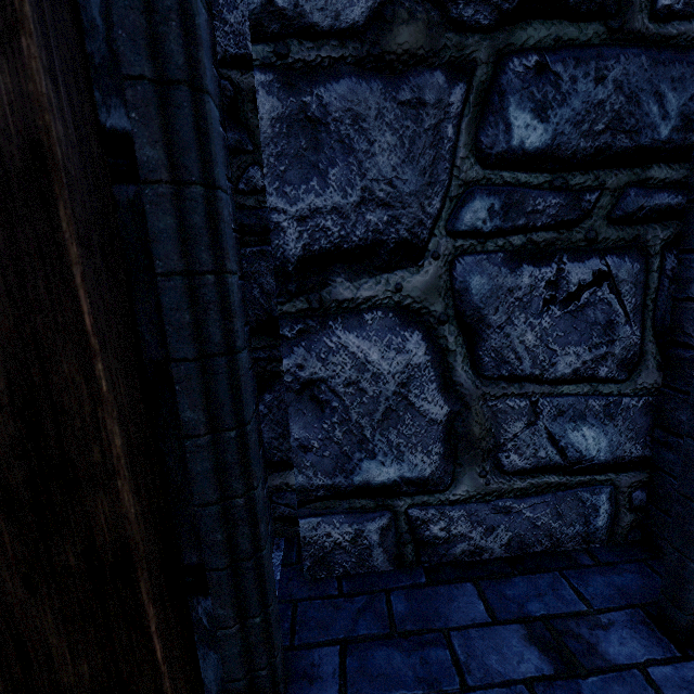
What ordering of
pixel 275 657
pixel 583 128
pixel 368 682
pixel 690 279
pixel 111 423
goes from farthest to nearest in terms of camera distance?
1. pixel 690 279
2. pixel 583 128
3. pixel 368 682
4. pixel 275 657
5. pixel 111 423

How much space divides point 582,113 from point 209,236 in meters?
1.34

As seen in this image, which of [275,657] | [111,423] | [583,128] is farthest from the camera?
[583,128]

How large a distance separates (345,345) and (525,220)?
0.80 m

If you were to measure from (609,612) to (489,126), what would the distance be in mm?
1822

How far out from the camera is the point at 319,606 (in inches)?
54.6

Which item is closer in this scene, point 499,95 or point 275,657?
point 275,657

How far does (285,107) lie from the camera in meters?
1.14

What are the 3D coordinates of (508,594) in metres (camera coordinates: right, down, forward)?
(0.64, 0.99, 1.39)

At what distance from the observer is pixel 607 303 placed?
4.47 feet

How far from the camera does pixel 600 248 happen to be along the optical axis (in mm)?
1315

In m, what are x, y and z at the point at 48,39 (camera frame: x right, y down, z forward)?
(-0.48, -0.50, 0.56)

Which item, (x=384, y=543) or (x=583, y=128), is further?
(x=384, y=543)

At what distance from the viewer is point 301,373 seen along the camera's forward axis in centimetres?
133

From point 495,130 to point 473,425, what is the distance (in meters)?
1.10

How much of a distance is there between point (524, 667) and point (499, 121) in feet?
6.00

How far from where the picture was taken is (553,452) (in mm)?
1479

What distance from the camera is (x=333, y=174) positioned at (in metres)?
1.19

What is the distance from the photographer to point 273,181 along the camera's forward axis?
118cm

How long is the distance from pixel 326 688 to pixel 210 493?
83 centimetres

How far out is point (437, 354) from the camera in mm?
1352

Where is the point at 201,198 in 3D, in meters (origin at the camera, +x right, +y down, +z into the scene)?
(-0.30, -0.31, 0.72)
